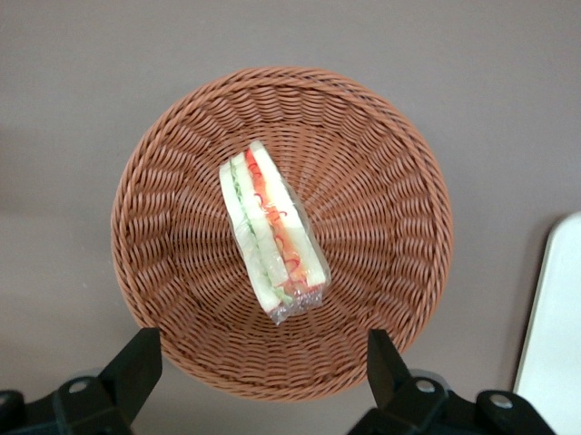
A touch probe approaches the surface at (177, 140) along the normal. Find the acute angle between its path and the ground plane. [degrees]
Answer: 28
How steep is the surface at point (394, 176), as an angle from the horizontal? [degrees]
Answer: 65
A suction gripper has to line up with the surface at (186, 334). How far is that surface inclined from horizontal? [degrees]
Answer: 59
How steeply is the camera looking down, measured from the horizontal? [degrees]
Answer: 84
